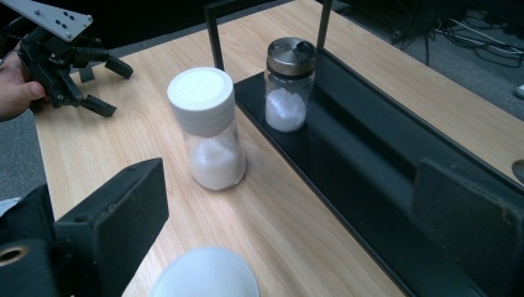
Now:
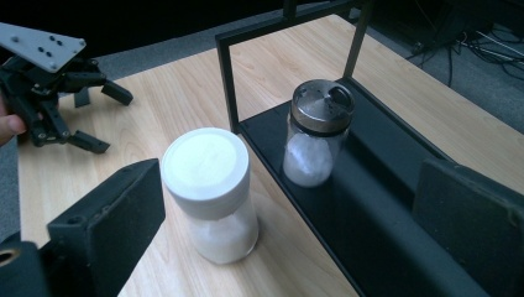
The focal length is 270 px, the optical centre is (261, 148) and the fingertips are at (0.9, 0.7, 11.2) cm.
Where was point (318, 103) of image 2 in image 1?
[287, 53]
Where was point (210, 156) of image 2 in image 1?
[204, 83]
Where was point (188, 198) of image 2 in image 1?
[187, 109]
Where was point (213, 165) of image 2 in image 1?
[205, 88]
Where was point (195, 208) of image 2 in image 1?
[192, 120]
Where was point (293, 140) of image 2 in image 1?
[272, 92]
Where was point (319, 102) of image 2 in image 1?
[288, 52]
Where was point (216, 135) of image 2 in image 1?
[208, 71]
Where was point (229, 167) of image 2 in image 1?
[220, 91]
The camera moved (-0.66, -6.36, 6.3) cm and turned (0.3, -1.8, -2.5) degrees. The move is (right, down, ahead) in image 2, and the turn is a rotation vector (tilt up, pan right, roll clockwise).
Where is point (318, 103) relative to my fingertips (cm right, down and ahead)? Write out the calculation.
Match in image 1: (287, 53)
Lens distortion: small
Corrected for the turn = (287, 53) rotated by (-0.3, 1.8, 2.5) degrees = (300, 56)
Shift in y = 56 - 103 = -47 px
Pixels from centre = 56 - 148 = -92 px
Depth = (focal length * move down - pixels from centre * move ahead) / shift = (270 * (-6.36) - (-92) * 6.3) / (-47) = (-1717.2 - (-579.6)) / (-47) = -1137.6 / (-47) = 24.2 cm
Right of the camera = (x - centre x) * depth / focal length = (318 - 261) * 24.2 / 270 = 5.1 cm
Down from the camera = (y - centre y) * depth / focal length = (103 - 148) * 24.2 / 270 = -4.0 cm
Offset = (right, down, depth) - fingertips = (5.1, -4.0, 24.2) - (0.9, 0.7, 11.2) = (4.2, -4.7, 13.0) cm
Between the fingers? no
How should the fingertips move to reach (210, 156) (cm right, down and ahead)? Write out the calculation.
Match in image 1: (204, 83)
Lens distortion: small
Corrected for the turn = (204, 83) rotated by (-0.3, 1.8, 2.5) degrees = (216, 83)
Shift in y = 83 - 156 = -73 px
Pixels from centre = 83 - 148 = -65 px
Depth = (focal length * move down - pixels from centre * move ahead) / shift = (270 * (-6.36) - (-65) * 6.3) / (-73) = (-1717.2 - (-409.5)) / (-73) = -1307.7 / (-73) = 17.9 cm
Right of the camera = (x - centre x) * depth / focal length = (210 - 261) * 17.9 / 270 = -3.4 cm
Down from the camera = (y - centre y) * depth / focal length = (156 - 148) * 17.9 / 270 = 0.5 cm
Offset = (right, down, depth) - fingertips = (-3.4, 0.5, 17.9) - (0.9, 0.7, 11.2) = (-4.3, -0.2, 6.7) cm
Between the fingers? no
